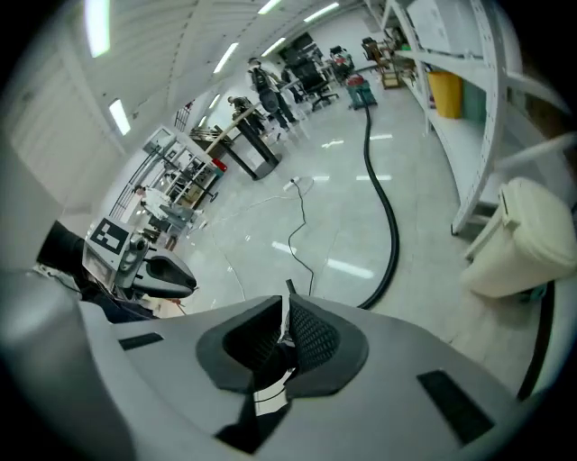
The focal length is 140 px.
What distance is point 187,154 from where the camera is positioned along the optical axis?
355.3cm

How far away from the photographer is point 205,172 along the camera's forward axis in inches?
158.87

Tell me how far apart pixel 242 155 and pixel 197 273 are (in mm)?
3441

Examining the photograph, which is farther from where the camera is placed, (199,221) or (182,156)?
(182,156)

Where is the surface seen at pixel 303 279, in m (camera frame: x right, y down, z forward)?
(0.101, 0.288, 0.736)

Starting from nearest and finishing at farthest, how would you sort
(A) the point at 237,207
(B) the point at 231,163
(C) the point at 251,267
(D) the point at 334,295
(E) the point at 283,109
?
(D) the point at 334,295, (C) the point at 251,267, (A) the point at 237,207, (E) the point at 283,109, (B) the point at 231,163

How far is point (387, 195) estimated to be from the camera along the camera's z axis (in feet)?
2.216

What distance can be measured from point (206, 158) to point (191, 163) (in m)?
0.540

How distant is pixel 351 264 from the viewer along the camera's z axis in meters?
0.627

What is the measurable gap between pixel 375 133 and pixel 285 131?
7.240 ft

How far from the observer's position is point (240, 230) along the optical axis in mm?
1429

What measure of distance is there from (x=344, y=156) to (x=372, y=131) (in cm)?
43.3

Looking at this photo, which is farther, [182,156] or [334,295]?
[182,156]

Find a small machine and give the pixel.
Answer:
(361, 93)

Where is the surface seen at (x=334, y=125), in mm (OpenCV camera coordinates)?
(655, -1362, 1498)

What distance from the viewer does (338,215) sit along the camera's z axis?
0.813m

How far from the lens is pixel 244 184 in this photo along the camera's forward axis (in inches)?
84.69

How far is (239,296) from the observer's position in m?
0.944
